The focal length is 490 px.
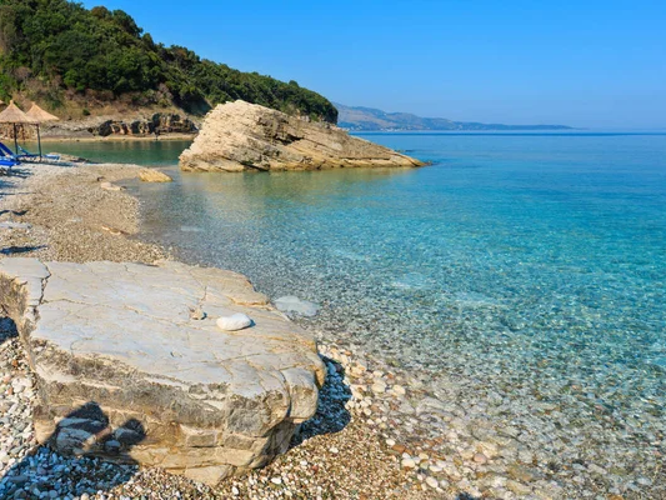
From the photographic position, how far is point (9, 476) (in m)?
4.34

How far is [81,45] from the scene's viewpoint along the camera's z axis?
245 ft

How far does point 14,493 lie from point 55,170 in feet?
99.6

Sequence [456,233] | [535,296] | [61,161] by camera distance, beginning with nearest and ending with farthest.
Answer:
[535,296]
[456,233]
[61,161]

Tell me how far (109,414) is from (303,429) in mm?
2192

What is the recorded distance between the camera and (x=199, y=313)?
6437 millimetres

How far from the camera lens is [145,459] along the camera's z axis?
15.6 ft

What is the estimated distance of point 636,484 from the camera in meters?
5.56

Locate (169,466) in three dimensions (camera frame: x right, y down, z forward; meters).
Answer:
(-1.59, 2.10, 4.78)

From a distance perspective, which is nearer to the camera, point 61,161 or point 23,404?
point 23,404

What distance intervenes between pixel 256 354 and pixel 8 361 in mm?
3375

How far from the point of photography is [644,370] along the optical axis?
8177mm

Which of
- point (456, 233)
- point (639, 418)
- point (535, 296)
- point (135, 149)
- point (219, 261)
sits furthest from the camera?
point (135, 149)

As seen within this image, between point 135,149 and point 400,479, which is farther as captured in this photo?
point 135,149

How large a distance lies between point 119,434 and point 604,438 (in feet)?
18.9

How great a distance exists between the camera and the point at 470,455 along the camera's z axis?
587 centimetres

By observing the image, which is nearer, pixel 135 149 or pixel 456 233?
pixel 456 233

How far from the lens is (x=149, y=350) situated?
518 cm

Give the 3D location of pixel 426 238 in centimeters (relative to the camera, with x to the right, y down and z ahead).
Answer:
(336, -43, 1779)

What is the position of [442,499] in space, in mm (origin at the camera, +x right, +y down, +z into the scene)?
(1136, 2577, 5131)

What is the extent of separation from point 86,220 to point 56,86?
2642 inches

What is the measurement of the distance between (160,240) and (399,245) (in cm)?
781

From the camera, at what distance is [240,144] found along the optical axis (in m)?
38.2
